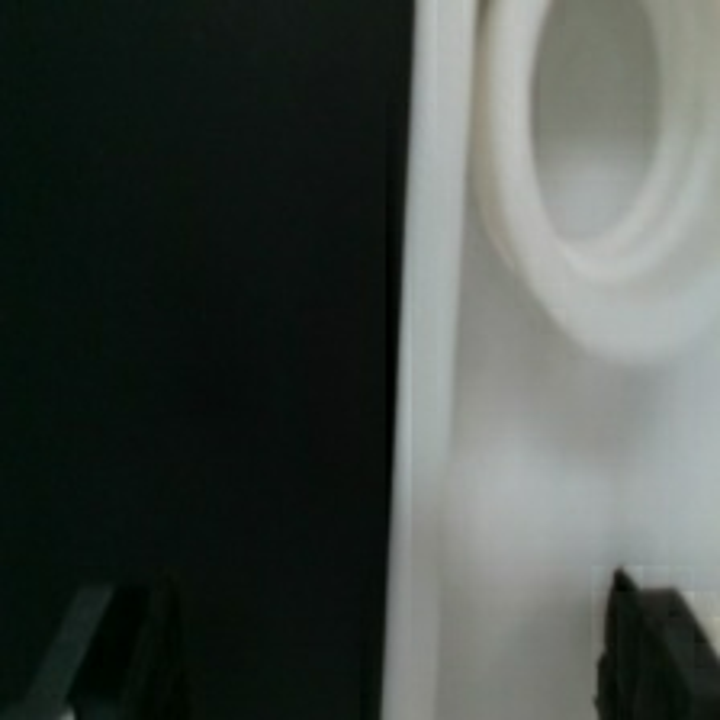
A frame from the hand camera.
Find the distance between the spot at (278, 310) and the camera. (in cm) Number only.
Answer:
9.0
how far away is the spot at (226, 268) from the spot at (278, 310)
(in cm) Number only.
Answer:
1.0
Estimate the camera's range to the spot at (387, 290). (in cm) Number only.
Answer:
8.8
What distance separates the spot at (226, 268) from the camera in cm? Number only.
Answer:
9.0
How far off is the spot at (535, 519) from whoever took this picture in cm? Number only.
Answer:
8.9
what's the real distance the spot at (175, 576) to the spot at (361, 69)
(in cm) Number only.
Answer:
6.4
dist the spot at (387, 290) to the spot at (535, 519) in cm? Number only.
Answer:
3.4
